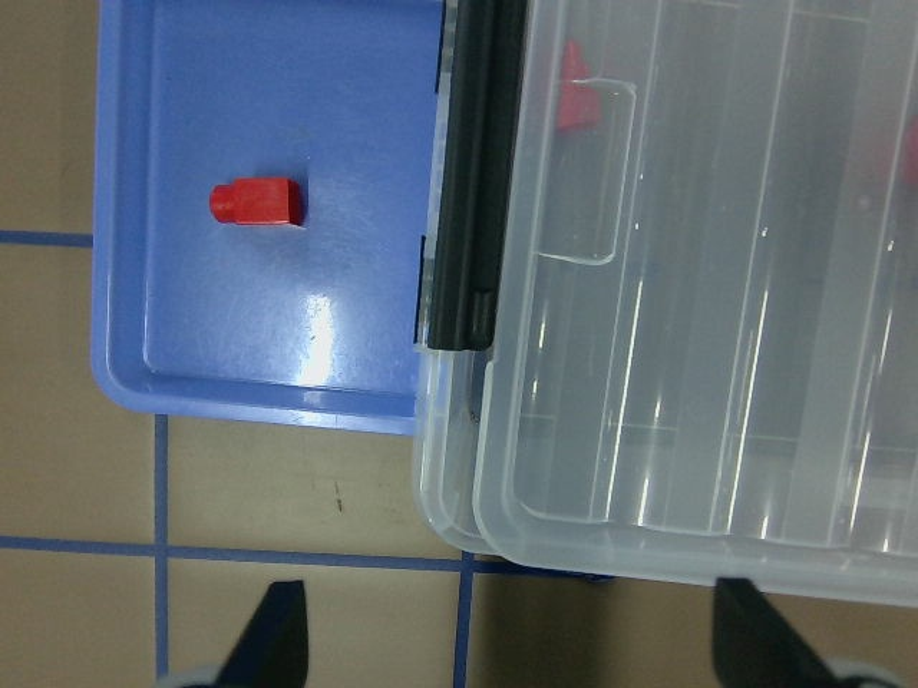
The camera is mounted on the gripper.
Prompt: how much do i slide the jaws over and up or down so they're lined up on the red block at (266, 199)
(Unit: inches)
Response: 5.8 inches left and 5.0 inches up

